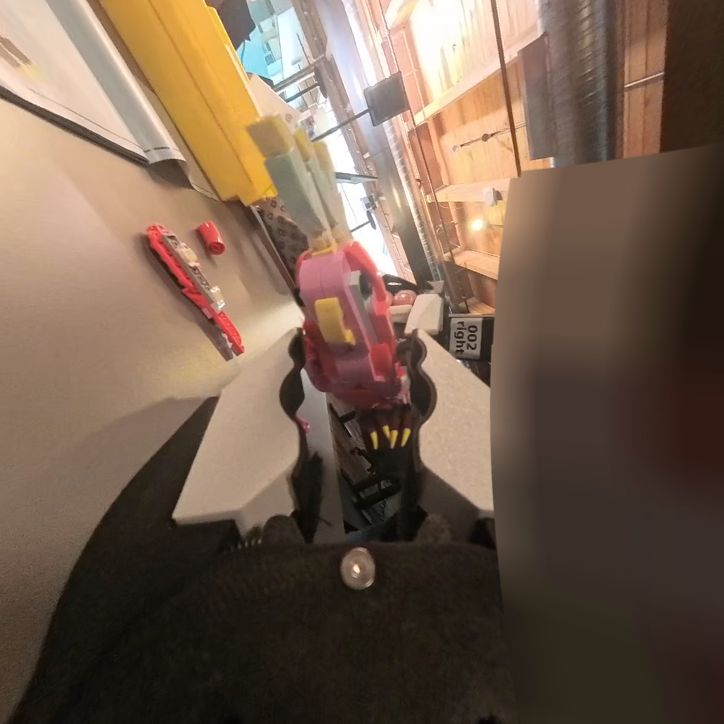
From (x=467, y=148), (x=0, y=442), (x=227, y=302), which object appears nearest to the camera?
(x=0, y=442)

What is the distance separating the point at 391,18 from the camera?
13.870 feet

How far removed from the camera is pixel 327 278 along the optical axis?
11.0cm

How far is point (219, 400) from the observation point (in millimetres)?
91

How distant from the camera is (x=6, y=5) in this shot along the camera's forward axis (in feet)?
0.52

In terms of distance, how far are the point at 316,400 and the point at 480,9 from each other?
5.01m

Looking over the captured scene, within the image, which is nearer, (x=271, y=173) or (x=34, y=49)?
(x=271, y=173)

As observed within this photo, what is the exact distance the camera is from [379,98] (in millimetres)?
2409

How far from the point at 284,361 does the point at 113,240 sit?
0.13 m

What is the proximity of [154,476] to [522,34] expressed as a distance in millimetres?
4371

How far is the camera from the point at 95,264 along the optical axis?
135 mm

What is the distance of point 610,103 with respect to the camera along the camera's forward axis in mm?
1851

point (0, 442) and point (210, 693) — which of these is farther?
point (0, 442)

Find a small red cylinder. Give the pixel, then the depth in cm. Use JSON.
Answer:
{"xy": [211, 237], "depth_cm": 27.5}

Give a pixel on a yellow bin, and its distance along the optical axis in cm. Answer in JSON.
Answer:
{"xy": [188, 98], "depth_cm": 36.8}

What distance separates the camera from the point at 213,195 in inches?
15.74

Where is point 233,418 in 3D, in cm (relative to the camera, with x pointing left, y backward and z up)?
(3.6, -8.4, -1.6)

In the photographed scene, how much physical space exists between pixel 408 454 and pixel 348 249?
0.915ft

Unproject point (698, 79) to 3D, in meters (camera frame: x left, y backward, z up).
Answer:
(-1.762, -1.589, 1.478)
